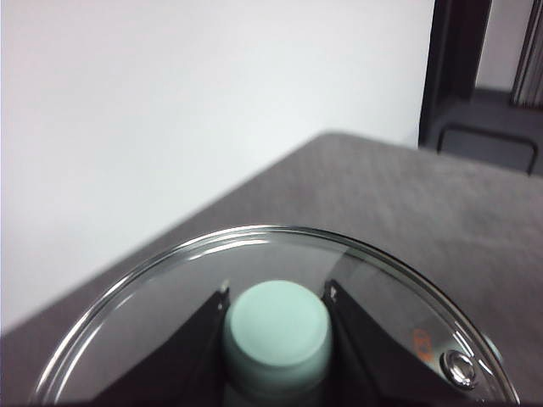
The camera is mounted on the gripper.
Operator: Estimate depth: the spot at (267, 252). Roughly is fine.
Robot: 17 centimeters.
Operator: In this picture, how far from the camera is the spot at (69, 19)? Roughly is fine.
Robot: 44 centimeters.
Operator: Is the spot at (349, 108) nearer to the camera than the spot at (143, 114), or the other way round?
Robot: The spot at (143, 114).
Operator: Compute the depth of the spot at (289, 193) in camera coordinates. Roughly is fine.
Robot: 71 centimeters.
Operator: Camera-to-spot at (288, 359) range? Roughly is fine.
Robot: 9 centimeters.
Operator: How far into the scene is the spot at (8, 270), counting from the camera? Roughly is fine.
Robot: 47 centimeters.
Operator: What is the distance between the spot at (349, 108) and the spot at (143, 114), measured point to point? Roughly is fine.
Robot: 59 centimeters.
